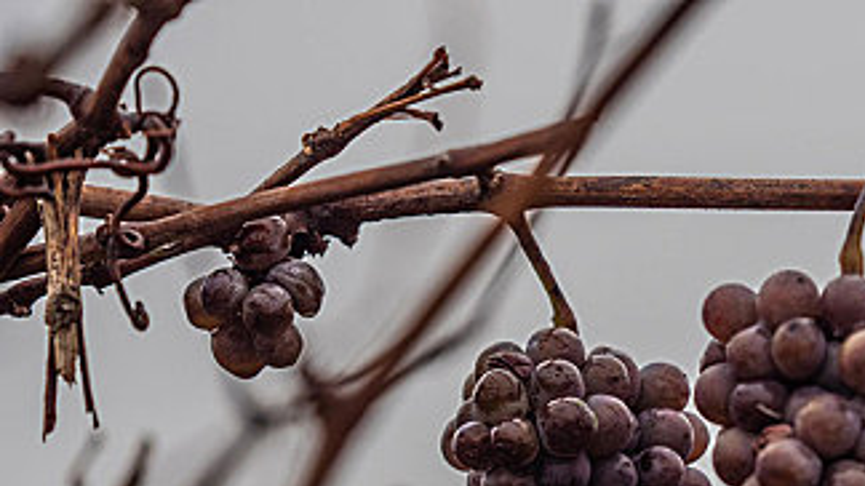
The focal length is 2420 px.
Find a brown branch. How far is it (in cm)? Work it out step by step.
Location: (369, 118)
Endpoints: (257, 188), (457, 70)
Span in the image = √((457 - 257)² + (188 - 70)²) = 232 px
True span ≈ 5.8 cm
Depth = focal length × true span / span in the image = 2420 × 5.8 / 232 = 60.5 cm
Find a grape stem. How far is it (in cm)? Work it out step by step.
Location: (543, 273)
Endpoints: (516, 214), (578, 332)
Span in the image = √((578 - 516)² + (332 - 214)²) = 133 px
True span ≈ 3.1 cm
Depth = focal length × true span / span in the image = 2420 × 3.1 / 133 = 56.4 cm
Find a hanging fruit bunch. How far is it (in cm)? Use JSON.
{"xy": [850, 447], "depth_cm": 47.2}
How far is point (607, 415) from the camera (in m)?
0.539
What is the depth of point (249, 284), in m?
0.584
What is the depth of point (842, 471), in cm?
46.9
